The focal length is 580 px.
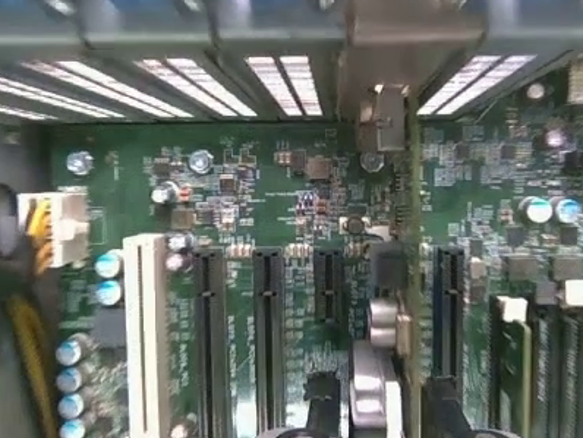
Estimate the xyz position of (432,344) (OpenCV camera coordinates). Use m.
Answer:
(0.049, 0.043, 0.194)

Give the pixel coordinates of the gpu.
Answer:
[385, 301]

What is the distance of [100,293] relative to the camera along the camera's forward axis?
0.656 ft

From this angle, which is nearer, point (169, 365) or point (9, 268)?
point (9, 268)

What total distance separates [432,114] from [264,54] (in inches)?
3.66

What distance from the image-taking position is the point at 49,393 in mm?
203

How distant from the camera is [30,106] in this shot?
0.159 meters

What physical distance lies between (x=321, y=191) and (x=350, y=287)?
0.115ft

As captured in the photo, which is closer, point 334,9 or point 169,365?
point 334,9

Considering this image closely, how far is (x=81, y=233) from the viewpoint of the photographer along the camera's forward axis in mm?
199

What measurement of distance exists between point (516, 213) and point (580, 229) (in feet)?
0.077

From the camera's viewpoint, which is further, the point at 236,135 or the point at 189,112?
the point at 236,135

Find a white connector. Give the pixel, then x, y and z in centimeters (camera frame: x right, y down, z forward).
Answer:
[56, 220], at (-7.1, 0.0, 18.4)

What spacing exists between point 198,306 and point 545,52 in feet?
0.461

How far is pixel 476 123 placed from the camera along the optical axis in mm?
193

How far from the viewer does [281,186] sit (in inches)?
7.89

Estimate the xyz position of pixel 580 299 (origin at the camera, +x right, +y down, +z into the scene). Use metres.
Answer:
(0.092, 0.026, 0.175)

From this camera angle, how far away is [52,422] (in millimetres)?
206

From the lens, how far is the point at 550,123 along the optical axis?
0.190 metres
